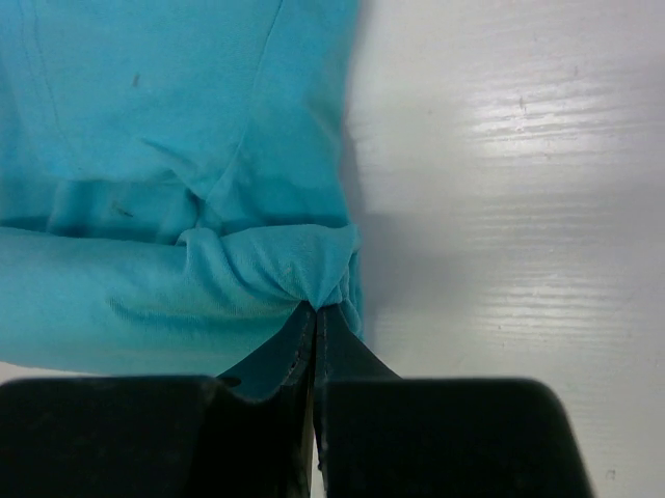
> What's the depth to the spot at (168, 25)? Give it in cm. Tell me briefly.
Roughly 16.3 cm.
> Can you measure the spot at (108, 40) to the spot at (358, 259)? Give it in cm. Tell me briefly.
Estimated: 14.0 cm.
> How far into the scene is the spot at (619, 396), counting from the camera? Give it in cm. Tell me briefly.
Estimated at 16.9 cm.
